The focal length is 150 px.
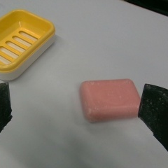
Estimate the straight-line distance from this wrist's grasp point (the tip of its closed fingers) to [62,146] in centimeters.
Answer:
10.3

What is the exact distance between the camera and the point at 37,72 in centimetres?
23.7

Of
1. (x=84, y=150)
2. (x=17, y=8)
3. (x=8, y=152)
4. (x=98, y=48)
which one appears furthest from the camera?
(x=17, y=8)

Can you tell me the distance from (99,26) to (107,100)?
199 millimetres

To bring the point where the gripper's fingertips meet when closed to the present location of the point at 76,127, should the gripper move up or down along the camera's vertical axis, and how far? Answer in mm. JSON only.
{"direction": "down", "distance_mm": 51}

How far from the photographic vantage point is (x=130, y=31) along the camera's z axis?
0.348 m

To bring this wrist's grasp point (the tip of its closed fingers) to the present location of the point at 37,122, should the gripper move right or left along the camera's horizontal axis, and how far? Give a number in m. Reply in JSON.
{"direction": "left", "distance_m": 0.052}

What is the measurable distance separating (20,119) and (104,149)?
11.3 centimetres

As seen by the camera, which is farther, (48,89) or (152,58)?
(152,58)

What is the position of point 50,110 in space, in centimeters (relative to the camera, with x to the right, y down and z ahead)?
(-4.6, 3.7, 20.7)

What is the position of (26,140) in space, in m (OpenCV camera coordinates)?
(-0.070, 0.070, 0.178)

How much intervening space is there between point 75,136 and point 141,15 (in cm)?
34.2

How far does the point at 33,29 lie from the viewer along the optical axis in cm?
27.0

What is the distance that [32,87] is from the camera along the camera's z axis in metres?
0.220

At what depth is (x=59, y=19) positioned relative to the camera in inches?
12.82

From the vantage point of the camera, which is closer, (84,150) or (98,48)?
(84,150)

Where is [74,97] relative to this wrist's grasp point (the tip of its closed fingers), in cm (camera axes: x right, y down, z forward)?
(-0.5, 1.4, 11.5)

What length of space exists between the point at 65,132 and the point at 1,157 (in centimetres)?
8.1

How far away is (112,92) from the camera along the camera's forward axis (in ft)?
0.688

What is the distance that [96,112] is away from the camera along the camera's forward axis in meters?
0.190

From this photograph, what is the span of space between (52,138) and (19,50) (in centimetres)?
15.3

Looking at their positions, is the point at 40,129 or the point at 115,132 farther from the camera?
the point at 115,132

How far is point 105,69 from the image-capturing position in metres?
0.270

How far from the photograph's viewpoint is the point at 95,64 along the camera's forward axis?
10.71 inches

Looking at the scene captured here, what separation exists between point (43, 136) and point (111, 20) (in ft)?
0.962

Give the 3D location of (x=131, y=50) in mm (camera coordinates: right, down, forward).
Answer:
(91, -66, 313)

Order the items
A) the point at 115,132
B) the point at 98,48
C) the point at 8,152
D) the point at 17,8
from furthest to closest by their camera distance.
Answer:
1. the point at 17,8
2. the point at 98,48
3. the point at 115,132
4. the point at 8,152
